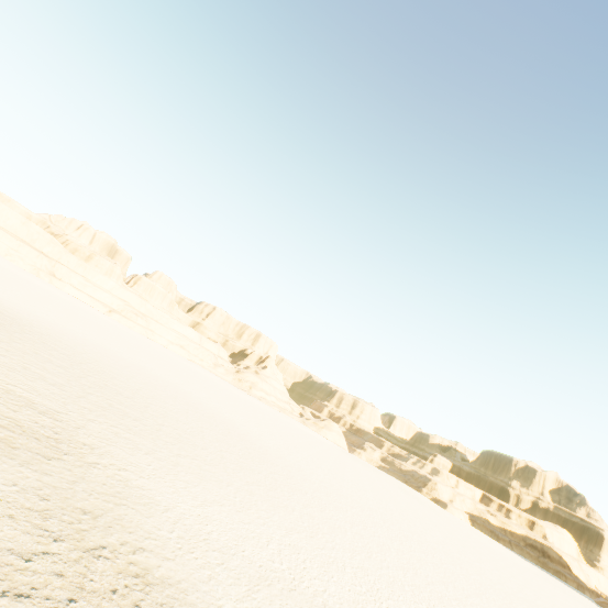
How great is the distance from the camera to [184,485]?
1191 cm

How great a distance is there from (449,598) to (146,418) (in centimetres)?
1654

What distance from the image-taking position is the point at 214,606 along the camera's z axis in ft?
23.0

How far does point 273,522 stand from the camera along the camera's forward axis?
1327 cm

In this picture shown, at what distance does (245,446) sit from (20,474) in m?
18.2

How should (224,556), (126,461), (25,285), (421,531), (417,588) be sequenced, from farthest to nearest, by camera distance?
(25,285), (421,531), (417,588), (126,461), (224,556)

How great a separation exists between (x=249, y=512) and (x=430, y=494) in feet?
266

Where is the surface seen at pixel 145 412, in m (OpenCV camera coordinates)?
(-8.26, 5.67, 18.20)

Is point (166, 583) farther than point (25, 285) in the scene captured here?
No

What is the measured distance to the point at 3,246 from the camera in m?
69.1

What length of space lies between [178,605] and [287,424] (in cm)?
6695

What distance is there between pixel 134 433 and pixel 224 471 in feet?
14.7

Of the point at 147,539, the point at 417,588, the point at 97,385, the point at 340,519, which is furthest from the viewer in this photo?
the point at 340,519

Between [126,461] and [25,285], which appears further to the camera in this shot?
[25,285]

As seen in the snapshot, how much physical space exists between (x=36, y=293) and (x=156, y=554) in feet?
167

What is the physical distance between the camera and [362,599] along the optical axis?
36.7 feet

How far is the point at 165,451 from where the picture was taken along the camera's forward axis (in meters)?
14.2

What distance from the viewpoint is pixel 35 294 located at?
4407 centimetres

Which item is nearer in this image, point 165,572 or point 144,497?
point 165,572

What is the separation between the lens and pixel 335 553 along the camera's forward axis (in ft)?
45.6

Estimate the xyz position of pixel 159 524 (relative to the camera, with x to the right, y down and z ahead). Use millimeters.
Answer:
(-3566, 5451, 8693)

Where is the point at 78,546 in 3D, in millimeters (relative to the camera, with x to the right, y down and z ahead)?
(-4133, 4447, 6425)

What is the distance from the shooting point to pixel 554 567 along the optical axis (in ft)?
229
